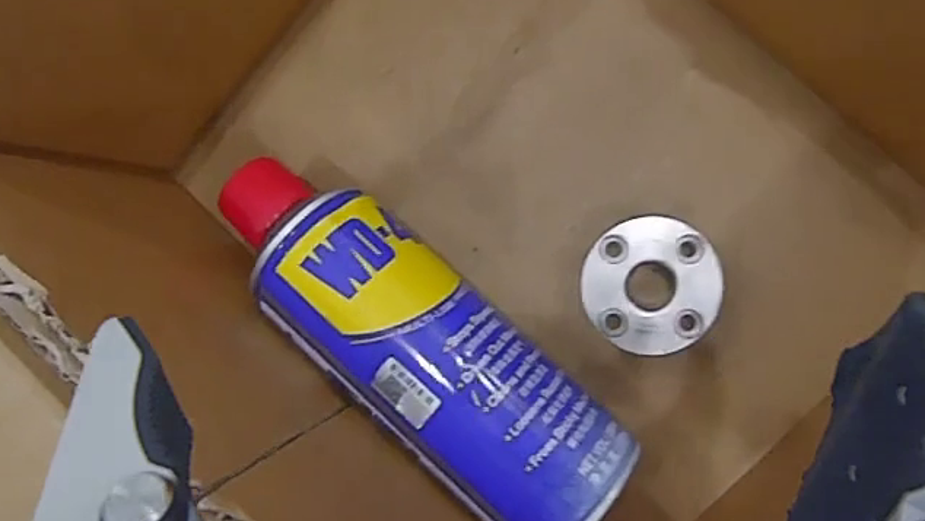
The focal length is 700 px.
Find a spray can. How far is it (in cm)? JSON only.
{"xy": [439, 359], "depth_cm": 25.6}
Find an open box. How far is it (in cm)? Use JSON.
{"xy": [85, 22], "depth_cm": 23.7}
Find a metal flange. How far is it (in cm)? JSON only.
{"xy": [648, 285], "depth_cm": 29.2}
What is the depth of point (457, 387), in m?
0.26
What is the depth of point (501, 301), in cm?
31.6
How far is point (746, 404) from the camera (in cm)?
30.1
